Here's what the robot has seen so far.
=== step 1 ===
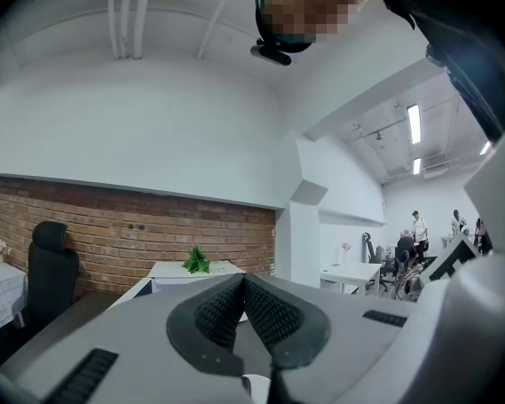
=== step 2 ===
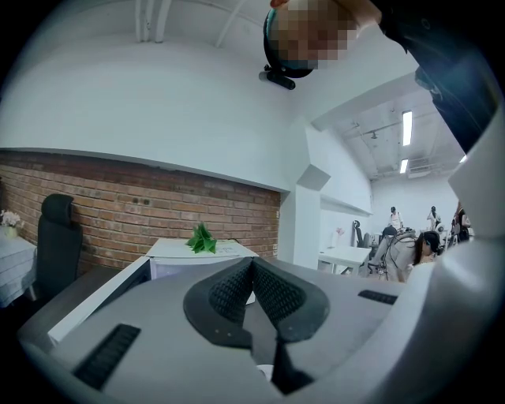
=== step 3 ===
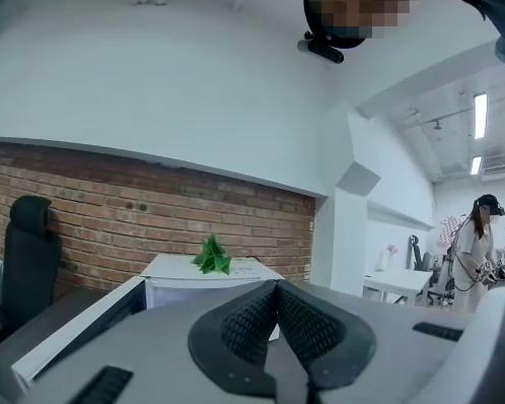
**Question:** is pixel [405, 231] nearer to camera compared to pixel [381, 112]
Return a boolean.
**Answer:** false

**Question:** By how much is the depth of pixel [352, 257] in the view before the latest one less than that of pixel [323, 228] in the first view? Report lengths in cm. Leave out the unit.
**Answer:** 62.4

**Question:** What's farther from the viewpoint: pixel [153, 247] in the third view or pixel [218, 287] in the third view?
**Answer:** pixel [153, 247] in the third view

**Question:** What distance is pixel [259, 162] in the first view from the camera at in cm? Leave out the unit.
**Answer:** 114.0

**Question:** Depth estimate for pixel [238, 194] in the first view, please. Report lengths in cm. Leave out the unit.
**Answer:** 96.1

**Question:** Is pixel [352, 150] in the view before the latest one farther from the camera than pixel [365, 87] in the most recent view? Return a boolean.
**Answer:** true

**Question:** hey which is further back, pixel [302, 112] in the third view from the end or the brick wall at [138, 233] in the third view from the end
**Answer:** pixel [302, 112] in the third view from the end

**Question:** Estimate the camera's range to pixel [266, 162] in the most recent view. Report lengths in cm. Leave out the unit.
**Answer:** 83.1

